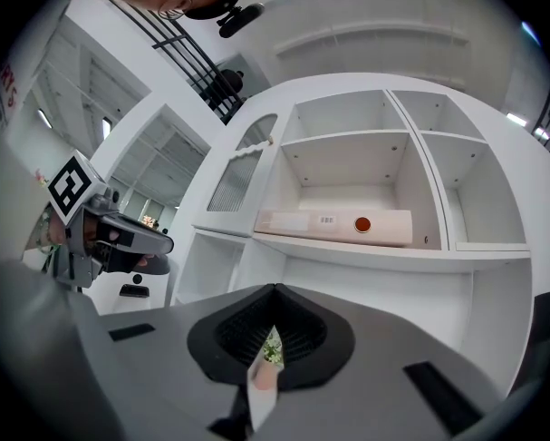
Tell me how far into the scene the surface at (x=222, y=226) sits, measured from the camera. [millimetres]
371 mm.
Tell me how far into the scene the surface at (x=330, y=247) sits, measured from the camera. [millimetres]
232 mm.
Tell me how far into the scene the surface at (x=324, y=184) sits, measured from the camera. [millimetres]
531 mm.
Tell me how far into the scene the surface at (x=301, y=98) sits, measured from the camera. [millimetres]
948 mm.
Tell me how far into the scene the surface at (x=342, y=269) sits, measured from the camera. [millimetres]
397 mm.
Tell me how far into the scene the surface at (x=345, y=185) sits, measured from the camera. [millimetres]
496 mm.
